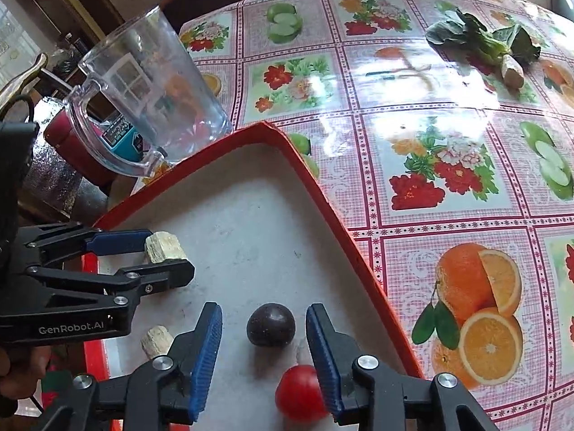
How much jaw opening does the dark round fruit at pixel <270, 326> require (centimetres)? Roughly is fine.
3 cm
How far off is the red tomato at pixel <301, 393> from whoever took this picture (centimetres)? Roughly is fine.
12 cm
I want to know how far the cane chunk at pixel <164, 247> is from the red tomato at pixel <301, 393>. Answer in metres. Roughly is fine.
0.14 m
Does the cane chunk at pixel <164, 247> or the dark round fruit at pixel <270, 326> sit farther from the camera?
the cane chunk
